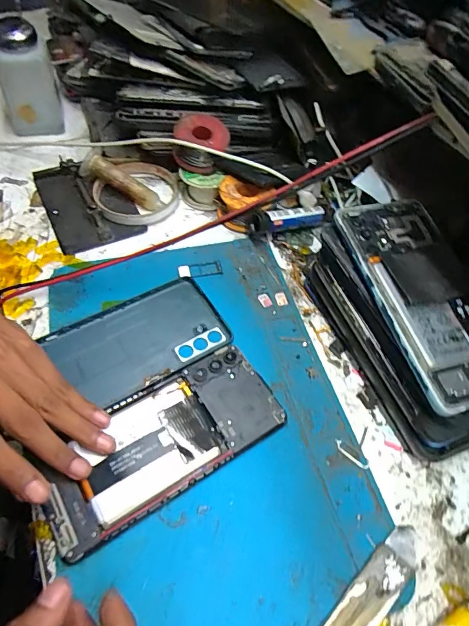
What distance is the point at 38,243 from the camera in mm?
369

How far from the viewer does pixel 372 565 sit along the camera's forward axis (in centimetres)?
23.5

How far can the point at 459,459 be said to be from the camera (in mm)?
281

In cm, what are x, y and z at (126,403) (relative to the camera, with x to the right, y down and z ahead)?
(-7.5, 6.3, 27.8)

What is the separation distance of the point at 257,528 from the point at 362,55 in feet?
1.135

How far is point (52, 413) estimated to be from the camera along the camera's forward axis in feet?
0.789

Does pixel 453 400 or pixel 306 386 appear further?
pixel 306 386

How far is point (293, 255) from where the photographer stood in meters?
0.382

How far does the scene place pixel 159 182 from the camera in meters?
0.437

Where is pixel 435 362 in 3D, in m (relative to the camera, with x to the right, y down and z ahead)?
(0.120, 0.029, 0.239)

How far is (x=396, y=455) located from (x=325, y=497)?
0.061 metres

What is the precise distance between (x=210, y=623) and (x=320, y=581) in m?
0.065

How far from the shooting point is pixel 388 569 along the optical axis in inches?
9.18

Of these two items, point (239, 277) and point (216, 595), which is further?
point (239, 277)

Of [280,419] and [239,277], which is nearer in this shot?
[280,419]

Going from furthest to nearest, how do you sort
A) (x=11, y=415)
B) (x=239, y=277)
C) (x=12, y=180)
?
1. (x=12, y=180)
2. (x=239, y=277)
3. (x=11, y=415)

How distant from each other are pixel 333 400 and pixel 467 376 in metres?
0.093

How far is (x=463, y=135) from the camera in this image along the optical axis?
22.4 centimetres

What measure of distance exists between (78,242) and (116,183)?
0.073 metres

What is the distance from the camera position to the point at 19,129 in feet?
1.511

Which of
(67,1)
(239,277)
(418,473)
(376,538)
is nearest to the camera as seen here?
(376,538)

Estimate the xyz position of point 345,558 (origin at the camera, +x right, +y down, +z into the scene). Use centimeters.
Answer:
(6.6, 14.6, 23.9)

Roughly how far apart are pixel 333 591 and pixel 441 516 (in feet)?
0.287
